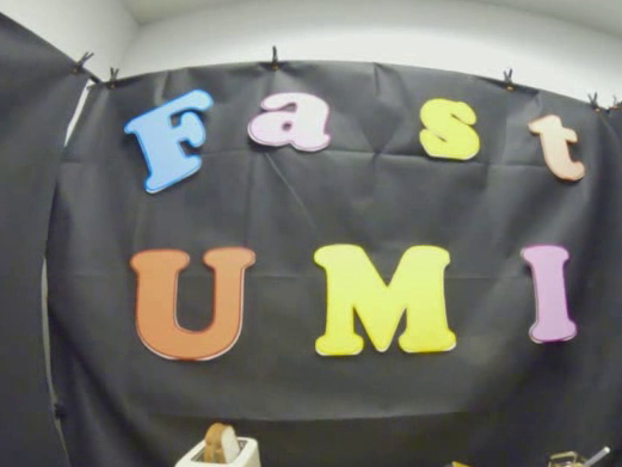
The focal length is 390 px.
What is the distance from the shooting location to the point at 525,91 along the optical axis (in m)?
1.25

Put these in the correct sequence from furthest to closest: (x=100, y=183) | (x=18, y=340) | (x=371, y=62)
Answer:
1. (x=371, y=62)
2. (x=100, y=183)
3. (x=18, y=340)

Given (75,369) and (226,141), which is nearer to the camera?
(75,369)

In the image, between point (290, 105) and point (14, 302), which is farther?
point (290, 105)

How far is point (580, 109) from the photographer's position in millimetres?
1227

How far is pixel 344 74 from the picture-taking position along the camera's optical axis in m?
1.23

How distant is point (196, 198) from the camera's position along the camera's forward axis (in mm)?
1046

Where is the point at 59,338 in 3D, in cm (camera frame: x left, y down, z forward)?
(70.6, 27.9, 88.6)

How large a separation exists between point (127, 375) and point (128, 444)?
8.74 inches

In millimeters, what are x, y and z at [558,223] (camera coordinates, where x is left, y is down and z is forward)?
(-734, -75, 1021)

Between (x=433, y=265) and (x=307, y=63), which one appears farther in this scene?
(x=307, y=63)

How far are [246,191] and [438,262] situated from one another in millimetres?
548

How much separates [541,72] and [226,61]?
1250 mm

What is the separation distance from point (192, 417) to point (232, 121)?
3.130ft

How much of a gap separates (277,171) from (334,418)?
0.75m

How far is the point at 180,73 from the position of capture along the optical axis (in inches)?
48.27

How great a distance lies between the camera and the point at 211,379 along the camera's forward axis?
84.5 centimetres

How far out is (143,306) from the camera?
0.92 meters

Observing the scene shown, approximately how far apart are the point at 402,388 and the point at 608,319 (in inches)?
28.01

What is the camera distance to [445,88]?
1.23m

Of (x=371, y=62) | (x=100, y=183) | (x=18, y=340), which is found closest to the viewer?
(x=18, y=340)

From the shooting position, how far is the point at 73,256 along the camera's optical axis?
0.94 m

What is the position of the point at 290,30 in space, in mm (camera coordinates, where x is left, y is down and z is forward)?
(104, -988, 1422)
